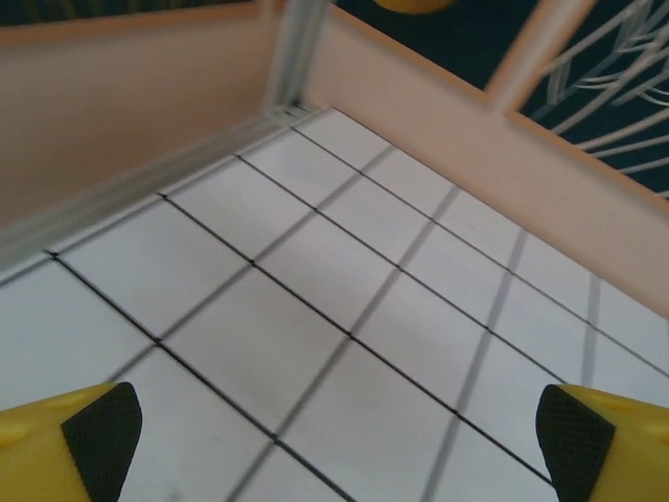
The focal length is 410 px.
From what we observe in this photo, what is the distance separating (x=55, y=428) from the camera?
0.070 meters

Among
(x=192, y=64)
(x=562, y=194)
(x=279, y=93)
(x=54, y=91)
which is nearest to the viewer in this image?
(x=54, y=91)

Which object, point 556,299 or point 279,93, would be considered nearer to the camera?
point 556,299

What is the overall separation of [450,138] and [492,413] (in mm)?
334

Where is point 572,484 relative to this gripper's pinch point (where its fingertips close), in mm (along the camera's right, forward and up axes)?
(46, -13, -12)

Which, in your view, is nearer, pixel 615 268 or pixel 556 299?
pixel 556 299

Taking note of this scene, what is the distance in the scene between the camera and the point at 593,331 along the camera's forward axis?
42.9 cm

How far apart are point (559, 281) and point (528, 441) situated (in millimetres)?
219

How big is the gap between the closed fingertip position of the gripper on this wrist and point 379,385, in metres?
0.224

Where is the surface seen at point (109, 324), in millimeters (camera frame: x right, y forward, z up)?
(-146, 269, -47)

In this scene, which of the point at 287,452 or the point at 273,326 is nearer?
the point at 287,452

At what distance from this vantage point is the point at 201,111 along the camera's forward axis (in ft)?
1.510

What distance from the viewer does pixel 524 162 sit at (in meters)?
0.489

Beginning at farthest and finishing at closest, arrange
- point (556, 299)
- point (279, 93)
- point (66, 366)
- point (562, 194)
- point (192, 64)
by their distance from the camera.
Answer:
point (279, 93) → point (562, 194) → point (556, 299) → point (192, 64) → point (66, 366)

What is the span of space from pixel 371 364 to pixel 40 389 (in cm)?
21.2

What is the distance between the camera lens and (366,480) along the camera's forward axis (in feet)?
0.843

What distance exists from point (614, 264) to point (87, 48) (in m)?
0.580

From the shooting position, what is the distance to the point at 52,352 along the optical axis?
0.809 ft

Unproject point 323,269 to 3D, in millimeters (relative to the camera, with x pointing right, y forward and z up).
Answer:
(-8, 364, -14)

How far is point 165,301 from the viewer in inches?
11.56

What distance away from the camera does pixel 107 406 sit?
0.270ft

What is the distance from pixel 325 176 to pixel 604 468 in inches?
16.07

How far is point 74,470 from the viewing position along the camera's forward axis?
0.073 metres

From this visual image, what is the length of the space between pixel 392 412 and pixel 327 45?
45.6 centimetres

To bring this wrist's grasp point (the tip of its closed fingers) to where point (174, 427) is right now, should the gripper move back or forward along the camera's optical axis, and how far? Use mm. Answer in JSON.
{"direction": "forward", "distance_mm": 148}

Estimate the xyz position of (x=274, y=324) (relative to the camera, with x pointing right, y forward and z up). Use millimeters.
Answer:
(-44, 311, -53)

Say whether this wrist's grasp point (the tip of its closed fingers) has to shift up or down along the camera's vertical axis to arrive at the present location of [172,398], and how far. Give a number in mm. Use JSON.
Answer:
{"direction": "down", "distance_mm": 55}
